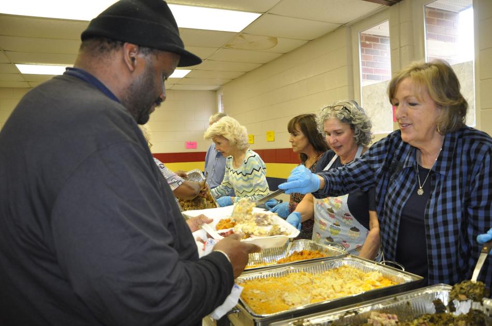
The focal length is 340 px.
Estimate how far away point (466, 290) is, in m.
1.286
